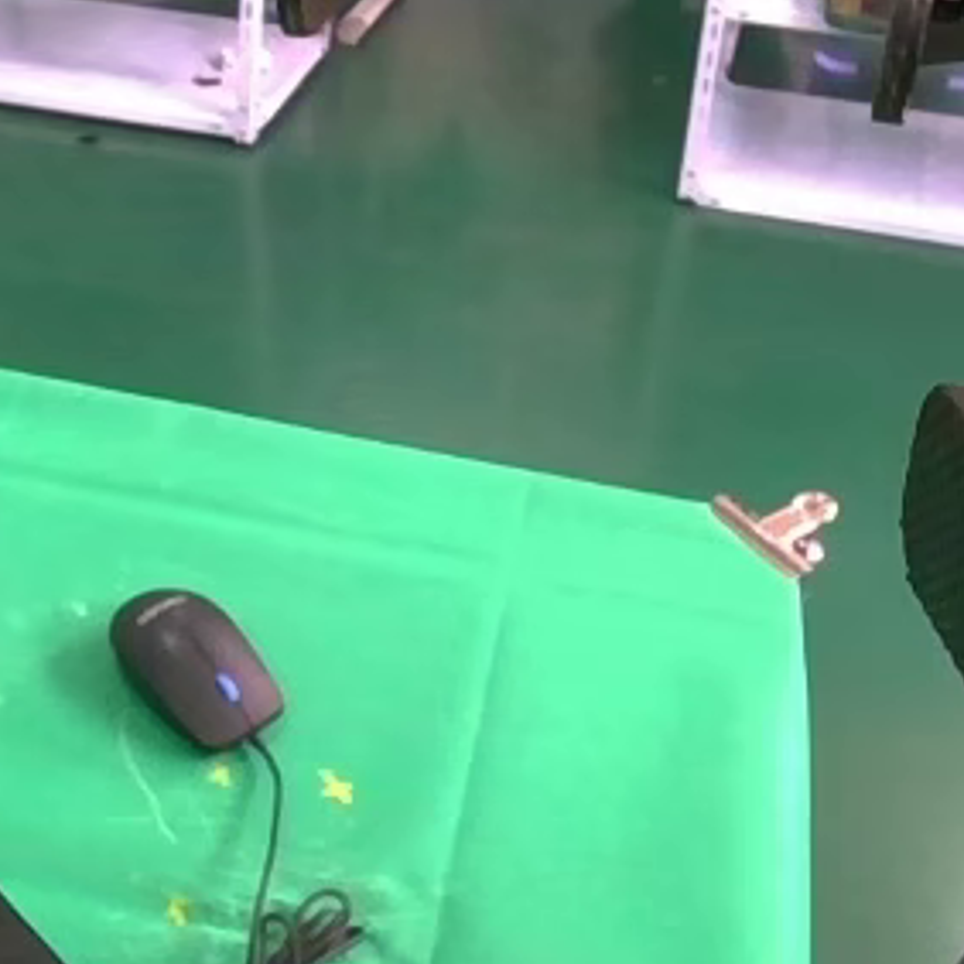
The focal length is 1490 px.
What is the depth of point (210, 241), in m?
2.350
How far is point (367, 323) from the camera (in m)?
2.174
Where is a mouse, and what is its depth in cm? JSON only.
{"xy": [196, 668], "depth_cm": 74.9}
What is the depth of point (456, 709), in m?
0.784
